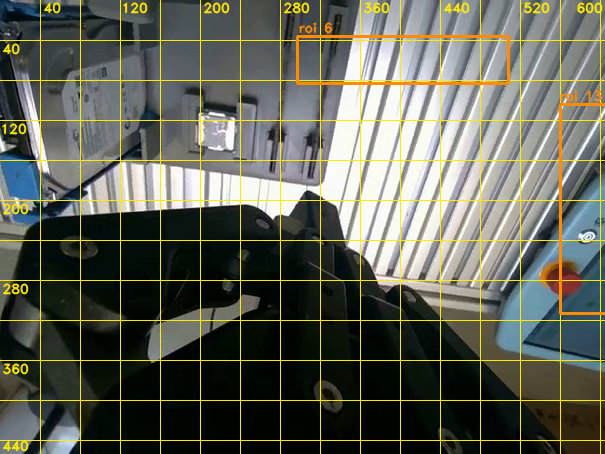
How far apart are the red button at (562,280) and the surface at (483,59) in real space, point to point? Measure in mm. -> 240
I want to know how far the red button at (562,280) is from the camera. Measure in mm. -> 384
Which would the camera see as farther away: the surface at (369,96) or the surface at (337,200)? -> surface at (337,200)
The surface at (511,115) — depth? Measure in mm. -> 341
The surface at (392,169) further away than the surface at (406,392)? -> yes
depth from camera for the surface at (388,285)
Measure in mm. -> 444
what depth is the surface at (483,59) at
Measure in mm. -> 317
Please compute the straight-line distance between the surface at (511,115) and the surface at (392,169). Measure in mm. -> 116
